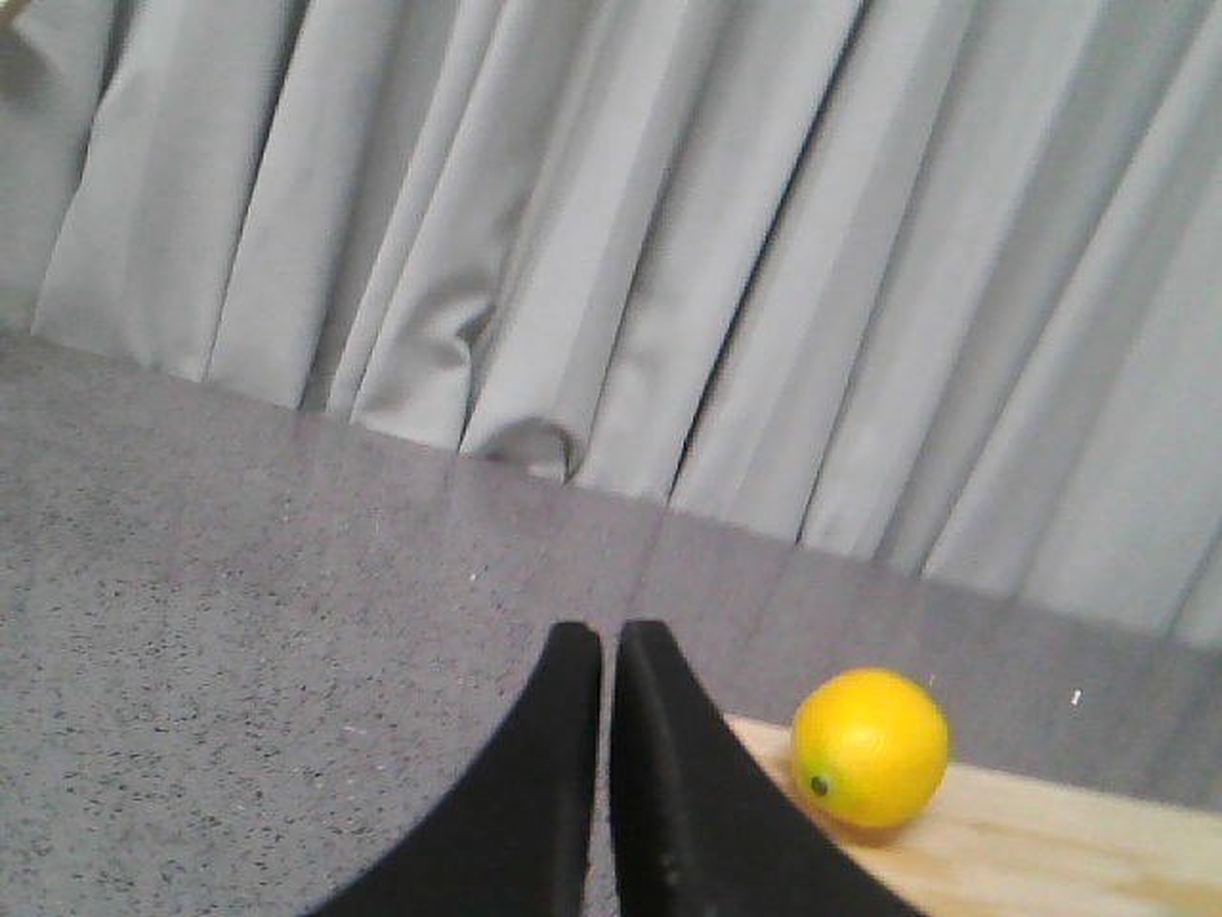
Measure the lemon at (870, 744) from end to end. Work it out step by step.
Real span ≈ 7.3 cm
Opposite edges: (834, 817), (904, 677)
Span in the image = √((904 − 834)² + (817 − 677)²) = 157 px
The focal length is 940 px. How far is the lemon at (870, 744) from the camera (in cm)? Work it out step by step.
Distance = focal length × real span ÷ span in the image = 940 × 7.3 ÷ 157 = 43.7 cm
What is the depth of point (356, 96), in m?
0.682
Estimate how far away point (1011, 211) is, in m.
0.729
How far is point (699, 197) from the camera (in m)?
0.741
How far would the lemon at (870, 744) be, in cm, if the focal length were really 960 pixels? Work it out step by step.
Distance = focal length × real span ÷ span in the image = 960 × 7.3 ÷ 157 = 44.6 cm
